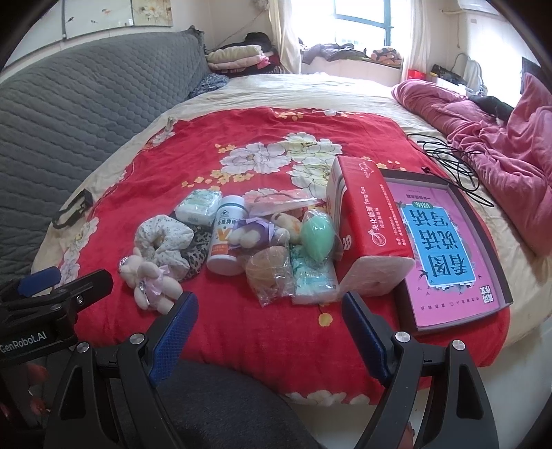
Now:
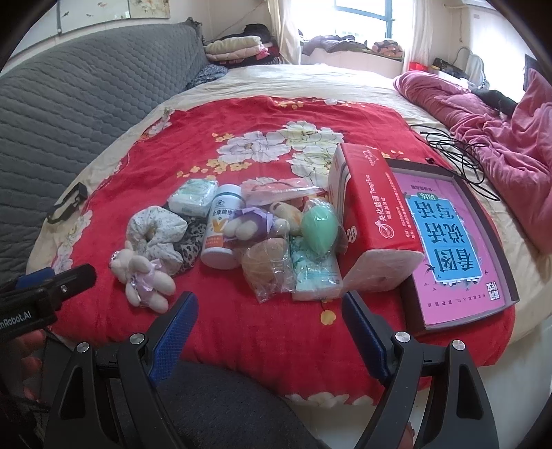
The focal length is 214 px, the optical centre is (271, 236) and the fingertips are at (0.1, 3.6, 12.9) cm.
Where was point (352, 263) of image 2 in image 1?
[347, 269]
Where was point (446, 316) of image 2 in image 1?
[439, 318]
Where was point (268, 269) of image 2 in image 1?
[270, 275]
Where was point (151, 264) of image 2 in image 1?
[160, 269]
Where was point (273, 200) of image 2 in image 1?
[275, 211]
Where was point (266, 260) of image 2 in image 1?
[268, 266]
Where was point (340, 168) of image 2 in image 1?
[337, 180]
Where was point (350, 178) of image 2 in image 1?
[346, 190]
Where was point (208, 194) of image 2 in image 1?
[213, 204]
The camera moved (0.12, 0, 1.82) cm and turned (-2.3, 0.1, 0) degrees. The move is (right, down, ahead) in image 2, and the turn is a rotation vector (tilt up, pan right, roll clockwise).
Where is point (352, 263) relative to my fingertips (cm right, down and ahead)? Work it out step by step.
Same point in image 1: (347, 269)
Lens distortion: small
Without the rotation = (347, 269) rotated by (2.3, -0.1, 0) degrees = (346, 260)
Parallax in x = 346 − 352 = -6 px, too small to triangulate
Estimated depth ≈ 19.1 cm
Right of the camera ≈ 7.6 cm
Down from the camera ≈ 2.5 cm
From the fingertips = (right, down, depth) − fingertips = (7.6, 2.5, 19.1) − (0.1, 3.6, 12.9) = (7.5, -1.1, 6.2) cm
Would closing now pinch that exact spot? no
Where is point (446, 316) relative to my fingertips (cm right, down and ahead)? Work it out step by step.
Same point in image 1: (439, 318)
Lens distortion: too large to triangulate
Estimated depth ≈ 18.3 cm
Right of the camera ≈ 21.6 cm
Down from the camera ≈ 9.9 cm
From the fingertips = (right, down, depth) − fingertips = (21.6, 9.9, 18.3) − (0.1, 3.6, 12.9) = (21.5, 6.3, 5.4) cm
Would closing now pinch that exact spot? no
